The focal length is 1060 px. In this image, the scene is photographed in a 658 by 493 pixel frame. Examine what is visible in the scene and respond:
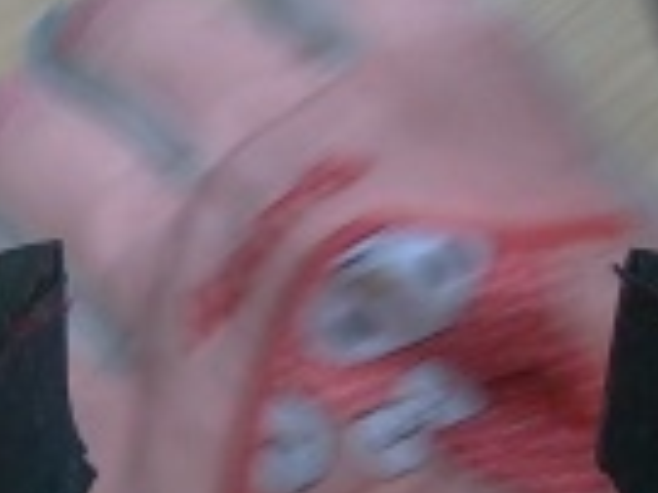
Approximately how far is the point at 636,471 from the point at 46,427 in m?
0.053

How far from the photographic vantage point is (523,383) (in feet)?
0.453

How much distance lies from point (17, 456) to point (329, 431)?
0.205 feet

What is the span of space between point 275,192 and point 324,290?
0.63 inches

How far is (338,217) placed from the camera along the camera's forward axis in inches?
5.48

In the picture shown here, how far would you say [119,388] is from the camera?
0.151m

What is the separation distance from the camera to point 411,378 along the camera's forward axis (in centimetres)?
13.8

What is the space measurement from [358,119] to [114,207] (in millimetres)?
40

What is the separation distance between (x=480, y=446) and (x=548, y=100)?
53 millimetres

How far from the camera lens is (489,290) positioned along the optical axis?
137 millimetres

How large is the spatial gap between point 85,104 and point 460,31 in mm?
63

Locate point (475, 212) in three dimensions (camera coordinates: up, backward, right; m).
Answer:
(0.004, -0.141, 0.019)

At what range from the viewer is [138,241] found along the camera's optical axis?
155mm

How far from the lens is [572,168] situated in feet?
0.499

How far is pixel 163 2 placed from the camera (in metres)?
0.184

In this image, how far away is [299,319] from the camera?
0.453 feet

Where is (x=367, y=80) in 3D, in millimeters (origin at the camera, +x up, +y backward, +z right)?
(24, -155, 5)

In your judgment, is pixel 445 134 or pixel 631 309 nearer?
pixel 631 309

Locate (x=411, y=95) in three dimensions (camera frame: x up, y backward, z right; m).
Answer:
(0.021, -0.153, 0.011)
